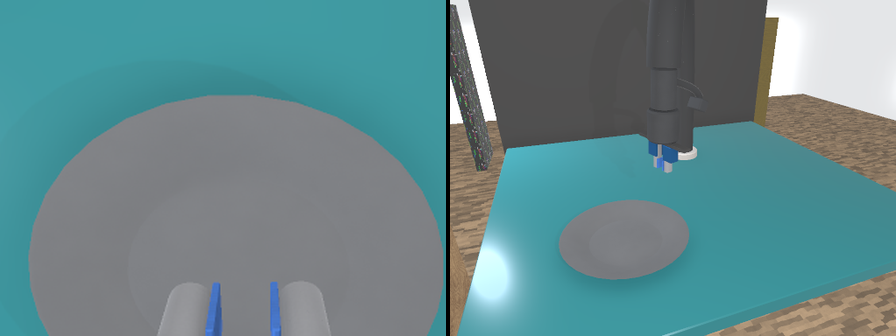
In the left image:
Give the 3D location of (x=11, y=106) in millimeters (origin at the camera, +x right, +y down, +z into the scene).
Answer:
(-115, -33, 255)

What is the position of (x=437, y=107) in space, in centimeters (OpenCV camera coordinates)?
(11.9, -3.3, 23.6)

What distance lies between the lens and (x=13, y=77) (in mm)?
249

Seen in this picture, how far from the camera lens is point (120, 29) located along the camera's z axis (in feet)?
0.771

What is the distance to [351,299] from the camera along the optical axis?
28.1 cm

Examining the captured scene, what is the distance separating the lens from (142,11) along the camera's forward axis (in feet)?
0.758

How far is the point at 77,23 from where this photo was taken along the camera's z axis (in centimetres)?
23.6

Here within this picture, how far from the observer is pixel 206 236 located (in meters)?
0.272

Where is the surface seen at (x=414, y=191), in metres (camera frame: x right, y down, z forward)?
(0.105, 0.013, 0.231)

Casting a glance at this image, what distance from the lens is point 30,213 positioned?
27.9 centimetres

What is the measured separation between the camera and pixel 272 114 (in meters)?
0.224

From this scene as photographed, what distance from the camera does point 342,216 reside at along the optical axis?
0.845 feet
